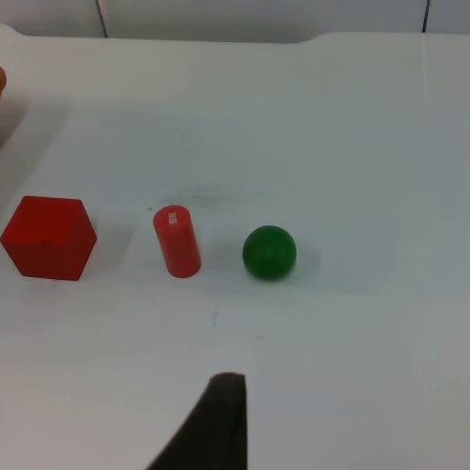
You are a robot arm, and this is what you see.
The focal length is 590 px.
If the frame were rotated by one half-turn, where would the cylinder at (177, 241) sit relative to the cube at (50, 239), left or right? Left
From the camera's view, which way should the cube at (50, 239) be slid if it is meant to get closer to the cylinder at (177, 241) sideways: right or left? Right
